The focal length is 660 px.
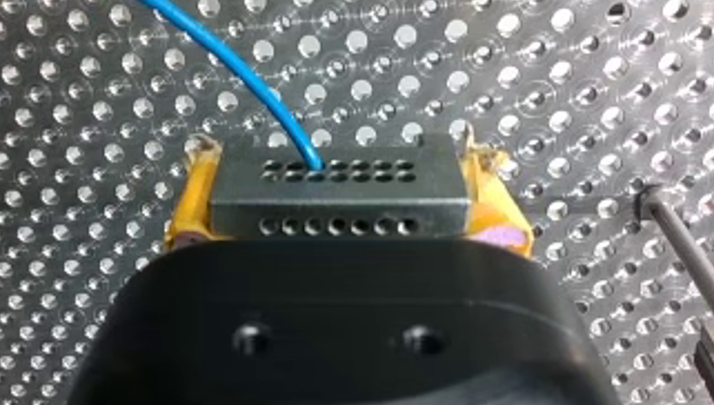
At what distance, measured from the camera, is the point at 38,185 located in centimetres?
32.3

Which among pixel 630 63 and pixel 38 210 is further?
pixel 38 210

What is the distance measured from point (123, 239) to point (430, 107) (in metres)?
0.166

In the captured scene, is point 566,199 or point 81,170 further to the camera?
point 81,170

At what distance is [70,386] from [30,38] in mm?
199

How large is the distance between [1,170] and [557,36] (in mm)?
264

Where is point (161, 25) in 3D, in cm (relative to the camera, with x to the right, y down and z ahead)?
(-8.4, -7.6, 28.4)

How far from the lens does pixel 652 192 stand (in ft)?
0.945

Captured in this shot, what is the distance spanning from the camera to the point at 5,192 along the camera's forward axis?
0.326 metres

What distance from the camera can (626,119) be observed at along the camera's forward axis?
280 mm

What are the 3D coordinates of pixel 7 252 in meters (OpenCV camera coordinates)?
(-0.184, 0.026, 0.342)

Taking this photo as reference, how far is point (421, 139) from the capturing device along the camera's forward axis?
292mm

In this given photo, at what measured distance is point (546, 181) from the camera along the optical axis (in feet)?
0.966

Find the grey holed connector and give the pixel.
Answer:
[336,216]

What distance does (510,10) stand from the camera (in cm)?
26.7

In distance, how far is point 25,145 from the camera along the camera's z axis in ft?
1.033

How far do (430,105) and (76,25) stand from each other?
159 millimetres
